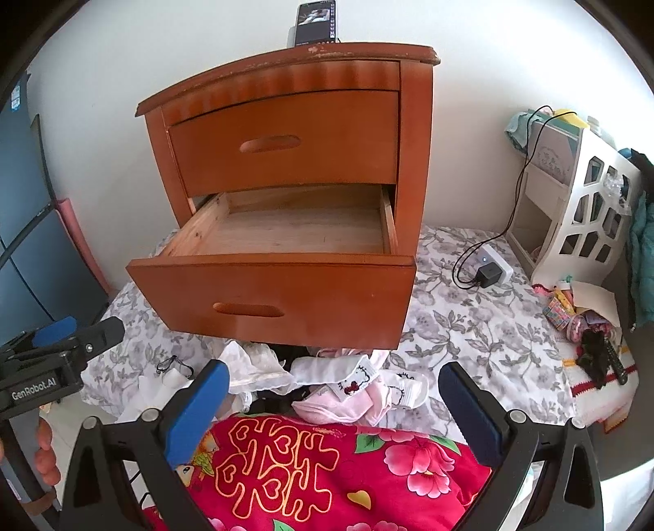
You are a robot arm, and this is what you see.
**The surface at x=531, y=403 to the surface at x=400, y=283, how far, in centimeters? Digits only.**
40.0

**Which one is farther, camera-wise: the surface at x=400, y=283 or the surface at x=415, y=403?**
surface at x=415, y=403

**Can you tell how far the surface at x=414, y=208 is from the camera, in centimeters? Digits only.**
37.7

**what is distance between the surface at x=299, y=152 and the surface at x=530, y=179
(Unit: centimeters) Digits only.**
68.7

**How far is the surface at x=255, y=448 to the surface at x=415, y=403, in centimeters? Digits only.**
25.4

**The surface at x=530, y=179: less than 30 cm from camera?**
No.

